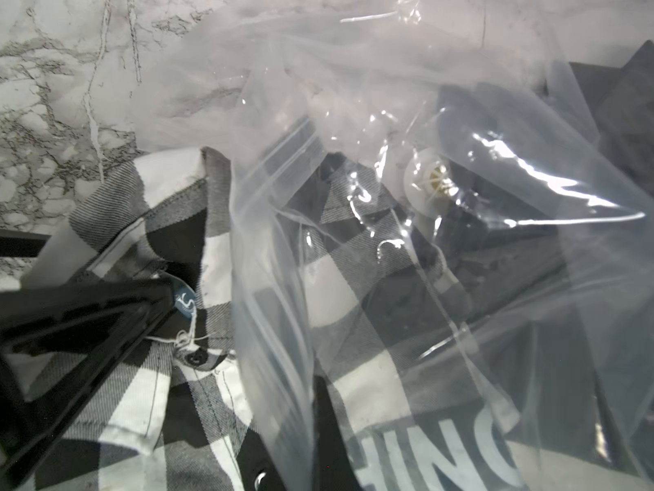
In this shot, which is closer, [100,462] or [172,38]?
[100,462]

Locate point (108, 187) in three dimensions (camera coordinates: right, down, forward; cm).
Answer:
(-10.6, -2.6, 12.6)

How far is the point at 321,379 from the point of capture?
3.57 inches

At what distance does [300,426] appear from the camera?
72mm

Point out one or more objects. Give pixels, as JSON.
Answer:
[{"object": "vacuum bag", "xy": [480, 255]}]

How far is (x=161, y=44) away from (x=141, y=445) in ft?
1.06

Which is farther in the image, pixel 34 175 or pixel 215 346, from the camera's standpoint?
pixel 34 175

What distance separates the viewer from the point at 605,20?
25.4cm

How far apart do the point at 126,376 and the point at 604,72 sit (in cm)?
39.7

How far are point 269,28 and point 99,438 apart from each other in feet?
1.05

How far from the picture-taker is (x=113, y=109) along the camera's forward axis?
25.5cm

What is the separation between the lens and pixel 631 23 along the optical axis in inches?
9.93

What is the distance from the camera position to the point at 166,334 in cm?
14.4

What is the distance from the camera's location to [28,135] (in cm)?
25.3

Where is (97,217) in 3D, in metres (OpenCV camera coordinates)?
(-0.111, -0.013, 0.125)

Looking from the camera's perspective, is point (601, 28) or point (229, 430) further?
point (601, 28)

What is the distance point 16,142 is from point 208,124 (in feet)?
0.66

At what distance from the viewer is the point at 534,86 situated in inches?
9.52
